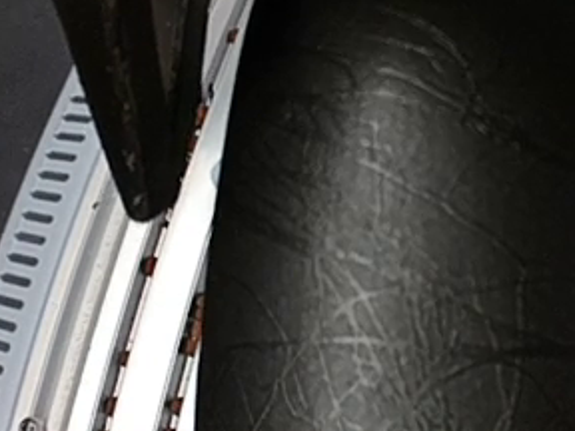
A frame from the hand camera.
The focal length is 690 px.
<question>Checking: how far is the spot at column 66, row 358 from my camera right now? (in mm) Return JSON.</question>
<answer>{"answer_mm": 292}</answer>
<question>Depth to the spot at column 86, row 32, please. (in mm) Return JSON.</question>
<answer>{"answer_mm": 82}</answer>
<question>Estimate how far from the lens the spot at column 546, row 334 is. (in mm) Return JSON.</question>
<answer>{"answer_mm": 72}</answer>
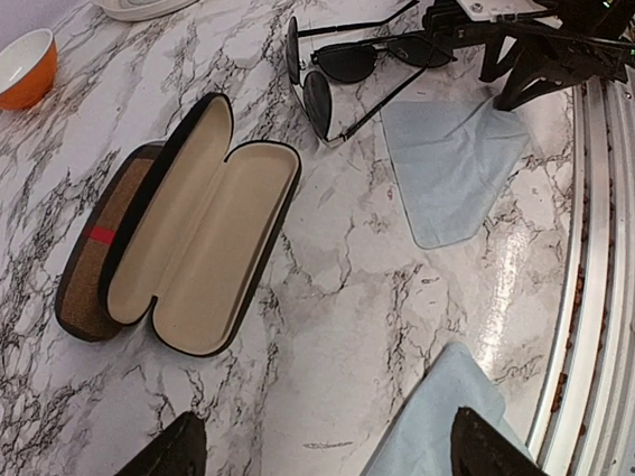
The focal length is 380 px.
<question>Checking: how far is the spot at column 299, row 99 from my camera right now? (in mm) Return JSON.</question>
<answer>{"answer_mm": 316}</answer>
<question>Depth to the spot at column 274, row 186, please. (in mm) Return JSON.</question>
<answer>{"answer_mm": 269}</answer>
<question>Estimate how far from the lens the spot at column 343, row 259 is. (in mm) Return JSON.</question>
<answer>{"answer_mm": 253}</answer>
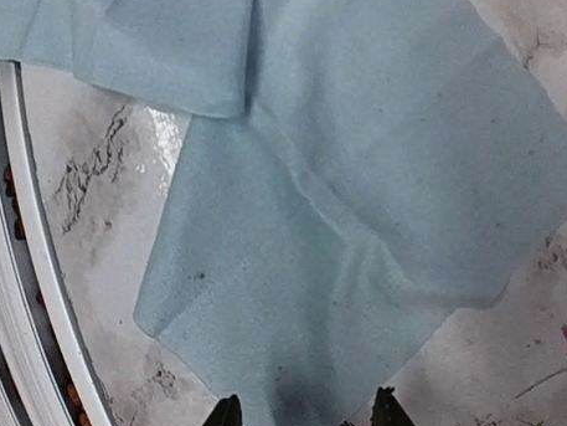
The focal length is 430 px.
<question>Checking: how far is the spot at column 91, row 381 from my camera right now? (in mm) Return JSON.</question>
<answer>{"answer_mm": 124}</answer>
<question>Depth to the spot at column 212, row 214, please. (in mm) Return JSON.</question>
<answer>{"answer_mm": 114}</answer>
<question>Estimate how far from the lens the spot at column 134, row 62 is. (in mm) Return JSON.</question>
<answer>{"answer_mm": 104}</answer>
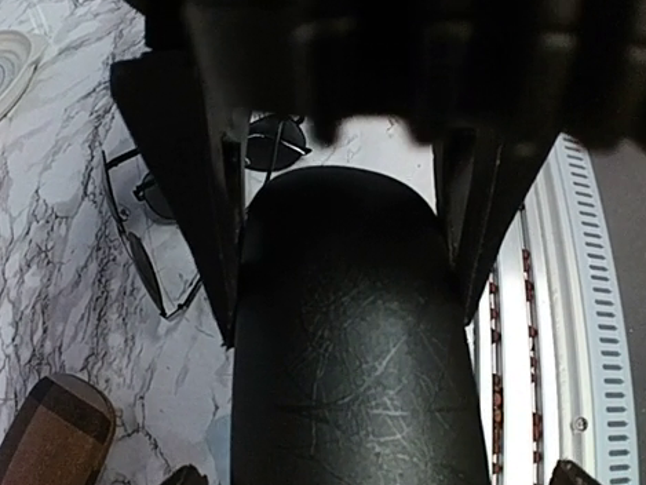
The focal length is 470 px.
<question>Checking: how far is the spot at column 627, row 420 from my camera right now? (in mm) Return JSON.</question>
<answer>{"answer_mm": 268}</answer>
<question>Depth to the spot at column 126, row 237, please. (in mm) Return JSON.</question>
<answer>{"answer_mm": 325}</answer>
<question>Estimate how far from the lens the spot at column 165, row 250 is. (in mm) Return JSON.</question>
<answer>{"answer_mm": 326}</answer>
